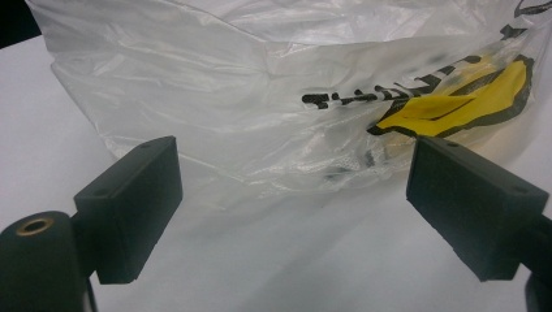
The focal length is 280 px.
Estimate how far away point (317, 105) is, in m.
0.148
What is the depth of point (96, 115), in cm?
14.0
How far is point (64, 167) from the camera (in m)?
0.184
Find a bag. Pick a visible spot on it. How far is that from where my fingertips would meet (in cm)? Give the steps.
Where the fingertips would meet: at (301, 172), depth ≈ 11.2 cm
Bag: at (296, 90), depth ≈ 13.8 cm
Forward = object depth - fingertip depth = 13.8 - 11.2 = 2.6 cm
Right of the fingertips ≈ 0.0 cm
Down from the fingertips ≈ -3.9 cm
Distance = sqrt(forward^2 + right^2 + down^2) = sqrt(2.6^2 + 0.0^2 + (-3.9)^2) = 4.7 cm
